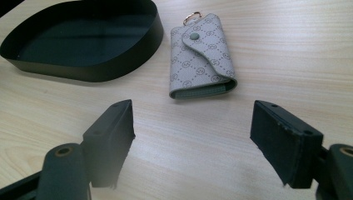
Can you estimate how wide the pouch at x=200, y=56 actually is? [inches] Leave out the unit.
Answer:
2.5
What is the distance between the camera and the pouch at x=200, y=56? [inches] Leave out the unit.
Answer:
7.2
